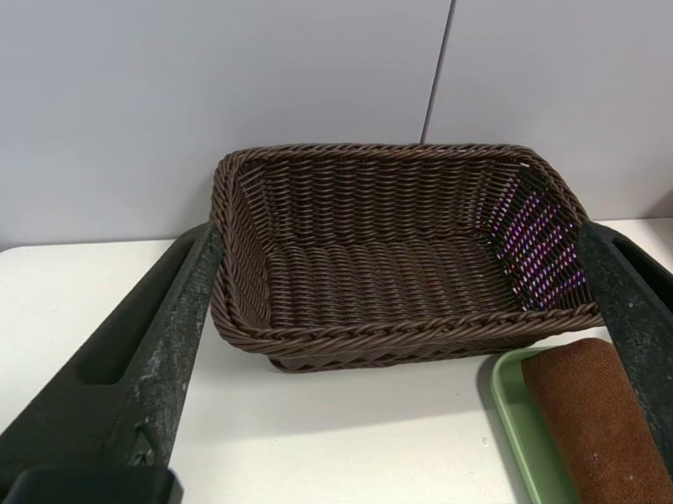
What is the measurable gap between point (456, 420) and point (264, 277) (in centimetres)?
20.0

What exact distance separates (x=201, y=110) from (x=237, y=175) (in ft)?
0.191

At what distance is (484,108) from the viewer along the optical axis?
0.418m

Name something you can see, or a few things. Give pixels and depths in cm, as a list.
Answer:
- dark brown basket (407,331): 31.0 cm

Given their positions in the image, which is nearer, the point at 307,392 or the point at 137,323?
the point at 137,323

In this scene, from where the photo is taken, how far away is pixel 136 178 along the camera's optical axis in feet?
1.400

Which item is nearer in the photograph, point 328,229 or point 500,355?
point 500,355

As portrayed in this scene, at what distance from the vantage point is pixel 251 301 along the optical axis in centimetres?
37.8

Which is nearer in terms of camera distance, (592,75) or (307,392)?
(307,392)

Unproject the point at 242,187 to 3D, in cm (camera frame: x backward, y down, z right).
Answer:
(-40.8, -5.5, -7.9)

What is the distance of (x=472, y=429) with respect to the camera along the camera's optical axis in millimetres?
363

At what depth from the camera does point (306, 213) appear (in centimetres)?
45.3

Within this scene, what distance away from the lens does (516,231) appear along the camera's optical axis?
0.454m

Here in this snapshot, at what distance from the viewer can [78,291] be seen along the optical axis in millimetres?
434

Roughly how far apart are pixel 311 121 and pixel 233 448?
0.264 meters

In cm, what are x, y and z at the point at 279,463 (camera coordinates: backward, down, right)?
(-34.0, 14.9, -4.0)

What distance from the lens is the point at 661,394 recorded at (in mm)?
85

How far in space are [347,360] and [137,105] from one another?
0.259m
